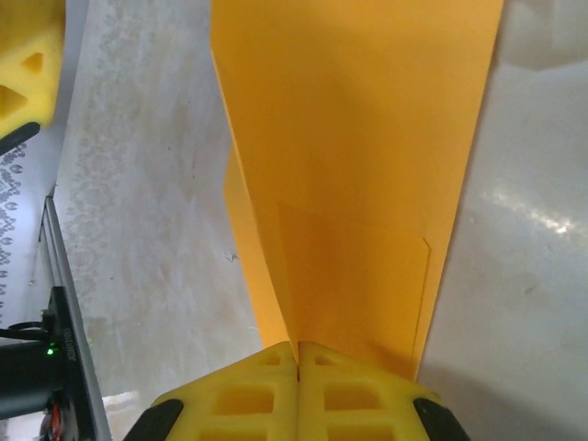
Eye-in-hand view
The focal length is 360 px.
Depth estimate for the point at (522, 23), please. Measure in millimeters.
roughly 73 mm

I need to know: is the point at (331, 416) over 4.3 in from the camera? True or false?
false

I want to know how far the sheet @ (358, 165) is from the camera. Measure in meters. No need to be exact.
roughly 0.10 m

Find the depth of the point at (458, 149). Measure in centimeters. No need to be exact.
roughly 8 cm

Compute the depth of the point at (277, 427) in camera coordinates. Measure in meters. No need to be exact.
roughly 0.06 m

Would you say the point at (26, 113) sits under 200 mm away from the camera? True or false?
true

